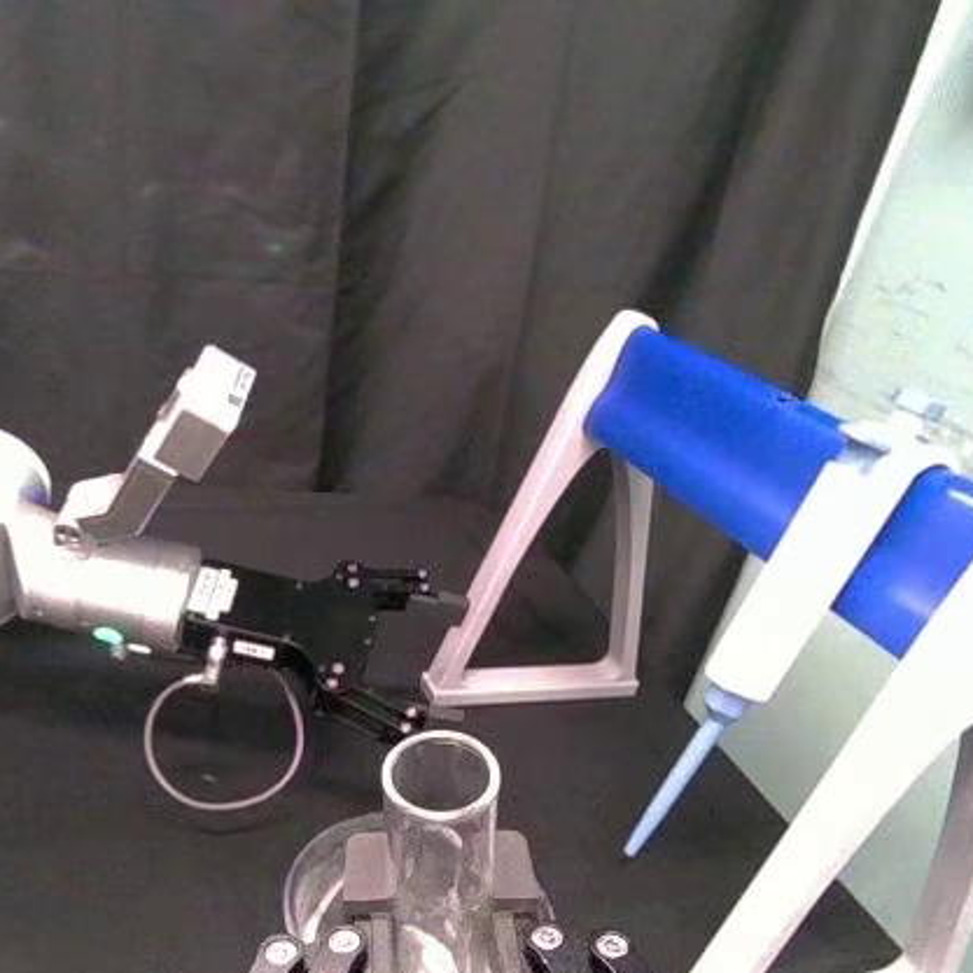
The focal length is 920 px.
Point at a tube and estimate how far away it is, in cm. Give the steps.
Position in the image: (439, 771)
Endpoints: (395, 889), (491, 889)
Span in pixels = 491 - 395 = 96 px
Real span ≈ 1.6 cm
Depth = focal length · real span / span in pixels = 920 · 1.6 / 96 = 15.3 cm
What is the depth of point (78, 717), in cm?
56.2
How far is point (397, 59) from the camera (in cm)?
76.3
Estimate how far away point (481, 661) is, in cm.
70.3
